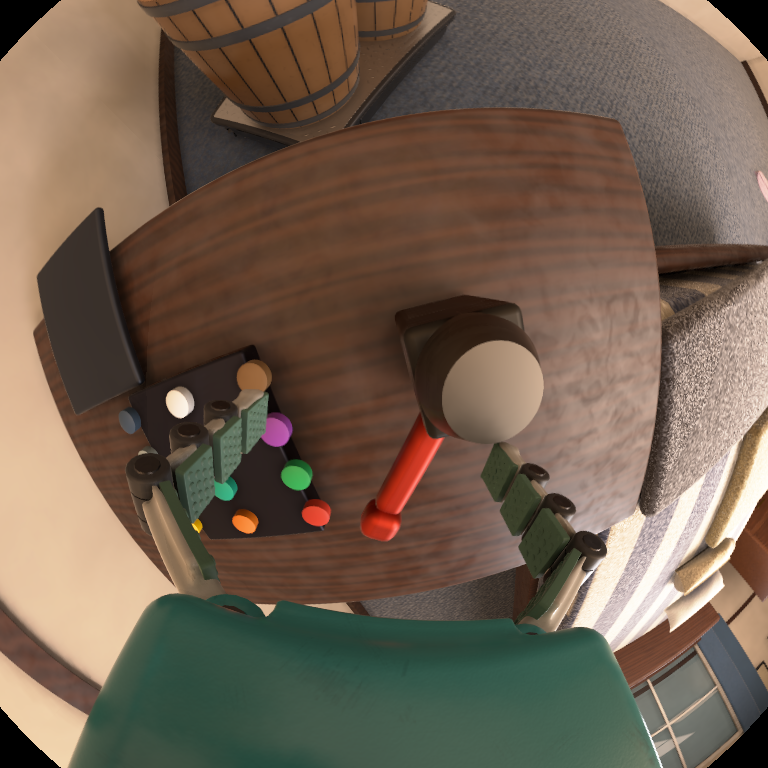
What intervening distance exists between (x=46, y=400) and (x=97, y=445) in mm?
179

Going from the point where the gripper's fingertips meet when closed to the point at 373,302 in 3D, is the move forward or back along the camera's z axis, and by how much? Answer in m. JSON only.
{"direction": "forward", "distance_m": 0.109}

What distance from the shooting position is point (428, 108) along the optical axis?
72.2 centimetres

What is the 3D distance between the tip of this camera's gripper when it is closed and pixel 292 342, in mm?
158

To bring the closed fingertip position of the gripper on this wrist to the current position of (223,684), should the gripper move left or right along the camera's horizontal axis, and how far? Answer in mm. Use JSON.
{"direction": "left", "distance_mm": 18}

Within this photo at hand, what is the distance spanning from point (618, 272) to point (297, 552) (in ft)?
1.72

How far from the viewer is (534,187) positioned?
218mm

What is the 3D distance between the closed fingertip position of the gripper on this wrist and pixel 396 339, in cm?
13.7

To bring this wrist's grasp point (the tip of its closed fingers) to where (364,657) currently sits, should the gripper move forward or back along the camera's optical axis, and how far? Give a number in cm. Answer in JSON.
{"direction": "back", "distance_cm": 11.8}

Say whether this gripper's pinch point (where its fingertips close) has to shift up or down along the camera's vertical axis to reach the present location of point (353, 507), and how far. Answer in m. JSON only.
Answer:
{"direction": "down", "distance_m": 0.116}

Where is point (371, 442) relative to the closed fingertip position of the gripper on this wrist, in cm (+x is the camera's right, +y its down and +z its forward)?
(-1.1, 3.2, 15.3)

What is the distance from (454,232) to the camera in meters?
0.24

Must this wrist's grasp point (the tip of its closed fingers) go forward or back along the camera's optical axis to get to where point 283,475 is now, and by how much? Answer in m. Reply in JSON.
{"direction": "forward", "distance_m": 0.114}

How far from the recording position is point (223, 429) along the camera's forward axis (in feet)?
0.32

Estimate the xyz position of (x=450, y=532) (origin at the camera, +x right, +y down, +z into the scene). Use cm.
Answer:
(8.4, 18.8, 34.5)

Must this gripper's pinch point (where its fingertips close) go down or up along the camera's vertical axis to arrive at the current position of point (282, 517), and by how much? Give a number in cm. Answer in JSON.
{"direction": "down", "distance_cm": 11.8}

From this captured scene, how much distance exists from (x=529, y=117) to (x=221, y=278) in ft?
1.13

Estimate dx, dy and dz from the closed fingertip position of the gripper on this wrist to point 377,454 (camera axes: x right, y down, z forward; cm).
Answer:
(-0.5, 4.5, 15.7)

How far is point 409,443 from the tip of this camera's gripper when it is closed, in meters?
0.06

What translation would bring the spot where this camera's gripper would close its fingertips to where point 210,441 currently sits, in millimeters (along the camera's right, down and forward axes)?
(-62, -6, -51)
